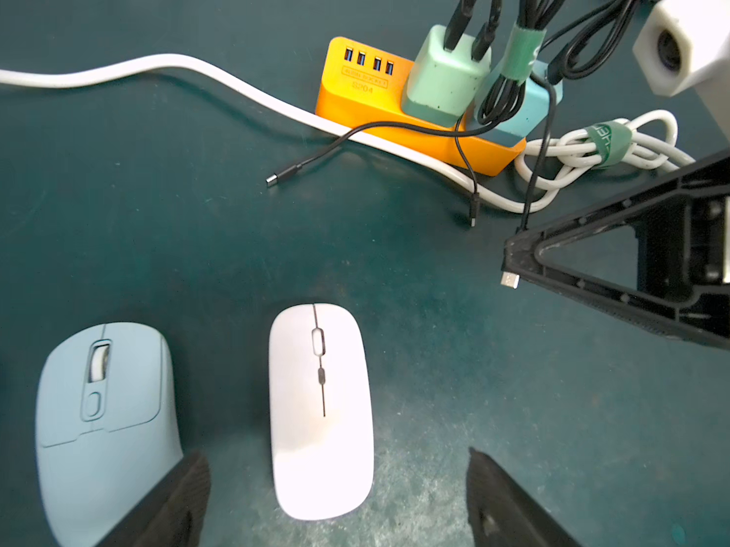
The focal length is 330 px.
Input: fingertips to the flat white mouse located at (320, 408), forward component along the tool axis only (inches)? Number only.
Output: 3
Input: If the jaws kept going straight ahead, would they pass within 0.8 inches of the flat white mouse located at (320, 408)?
Output: No
